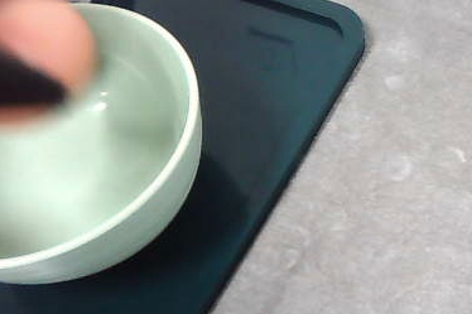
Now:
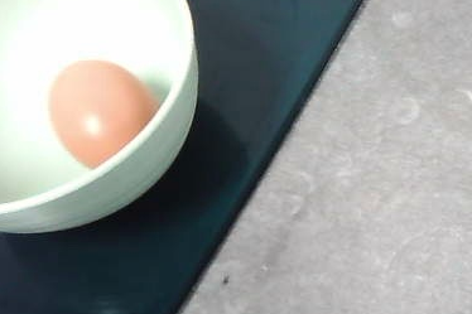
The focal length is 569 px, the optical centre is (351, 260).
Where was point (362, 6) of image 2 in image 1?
[357, 69]
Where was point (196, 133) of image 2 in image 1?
[196, 188]
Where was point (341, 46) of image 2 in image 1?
[337, 106]
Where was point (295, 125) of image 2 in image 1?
[293, 181]
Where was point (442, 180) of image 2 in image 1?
[433, 235]
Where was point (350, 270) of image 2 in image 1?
out of view
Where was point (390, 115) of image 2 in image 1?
[383, 172]
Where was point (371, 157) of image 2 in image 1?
[365, 212]
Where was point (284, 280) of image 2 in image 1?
out of view
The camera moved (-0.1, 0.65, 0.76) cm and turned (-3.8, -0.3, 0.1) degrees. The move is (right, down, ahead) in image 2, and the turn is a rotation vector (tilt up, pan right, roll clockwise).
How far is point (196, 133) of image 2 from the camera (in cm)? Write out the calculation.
In image 1: (196, 188)
Lens distortion: small
With the camera's turn undone = (196, 188) rotated by (3.8, 0.3, -0.1) degrees = (197, 150)
Parallax in y = 150 − 133 = 17 px
Pixels from centre = 150 − 260 = -110 px
Depth = (focal length × move down − pixels from centre × move ahead) / parallax = (569 × 0.65 − (-110) × 0.76) / 17 = (369.85 − (-83.6)) / 17 = 453.45 / 17 = 26.7 cm
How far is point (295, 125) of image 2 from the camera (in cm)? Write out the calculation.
In image 1: (293, 181)
Lens distortion: small
With the camera's turn undone = (293, 181) rotated by (3.8, 0.3, -0.1) degrees = (295, 142)
Parallax in y = 142 − 125 = 17 px
Pixels from centre = 142 − 260 = -118 px
Depth = (focal length × move down − pixels from centre × move ahead) / parallax = (569 × 0.65 − (-118) × 0.76) / 17 = (369.85 − (-89.68)) / 17 = 459.53 / 17 = 27.0 cm
